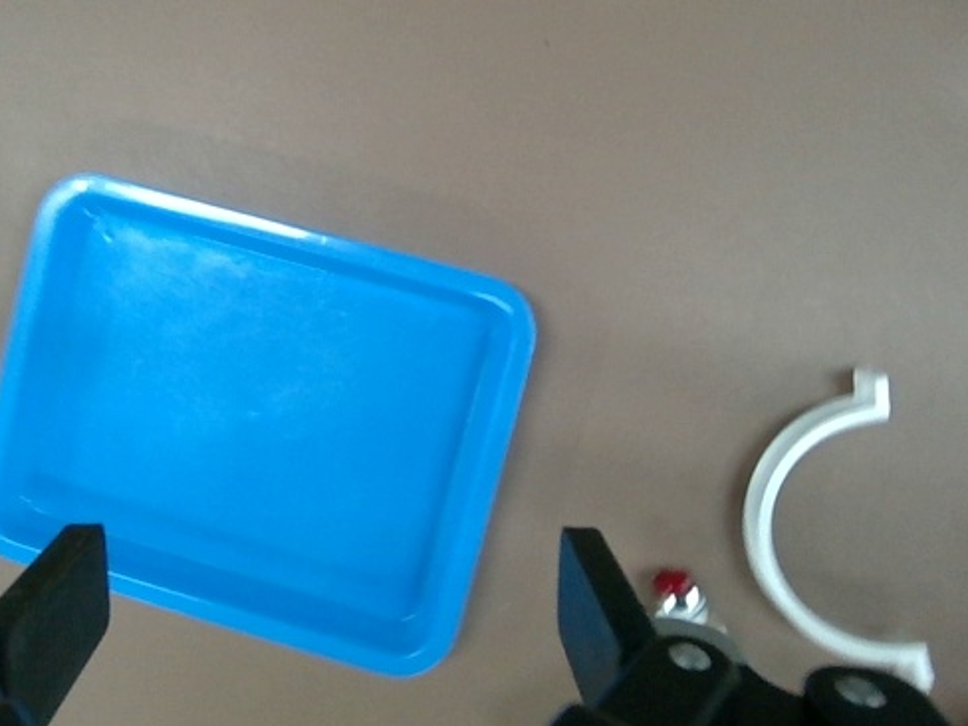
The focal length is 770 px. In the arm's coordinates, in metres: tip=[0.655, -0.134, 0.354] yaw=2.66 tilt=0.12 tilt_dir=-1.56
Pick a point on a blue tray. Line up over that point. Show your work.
Blue tray: pixel (276, 403)
Going straight down, the gripper lands at: (398, 381)
Gap right in the image ~ -0.083 m
Gap up in the image ~ -0.014 m
Image right, in the arm's axes = (cos(yaw), sin(yaw)) = (cos(2.66), sin(2.66)) = (-0.886, 0.463)
Image up, in the arm's axes = (-sin(yaw), cos(yaw)) = (-0.463, -0.886)
Move = gap right * image right + gap up * image up = -0.083 * (-0.886, 0.463) + (-0.014) * (-0.463, -0.886) = (0.080, -0.026) m
New position = tip + move = (0.655, -0.134) + (0.080, -0.026) = (0.735, -0.160) m
Length of the move = sqrt(0.080**2 + (-0.026)**2) = 0.084 m
Already lined up (within 0.02 m)? 0.084 >= 0.02, so no
